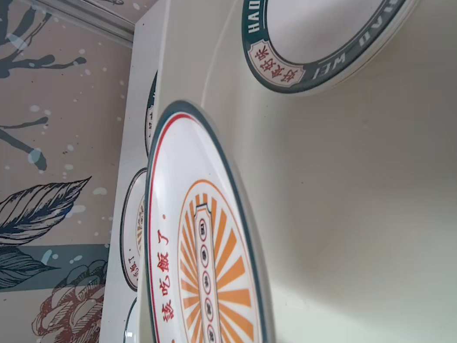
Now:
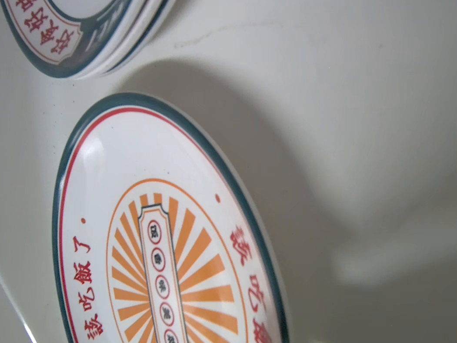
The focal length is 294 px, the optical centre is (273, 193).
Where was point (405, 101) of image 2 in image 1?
out of view
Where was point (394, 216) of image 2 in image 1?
out of view
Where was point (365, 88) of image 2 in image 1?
out of view
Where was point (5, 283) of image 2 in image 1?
hidden
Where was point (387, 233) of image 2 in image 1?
out of view
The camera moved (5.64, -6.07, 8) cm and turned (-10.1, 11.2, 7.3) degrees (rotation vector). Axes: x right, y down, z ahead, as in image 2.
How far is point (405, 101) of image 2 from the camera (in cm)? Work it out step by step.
Match in image 1: out of view, so can't triangulate
Estimated depth ~ 7.4 cm
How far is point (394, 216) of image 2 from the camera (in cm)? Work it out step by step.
Match in image 1: out of view, so can't triangulate
Estimated depth ~ 8.0 cm
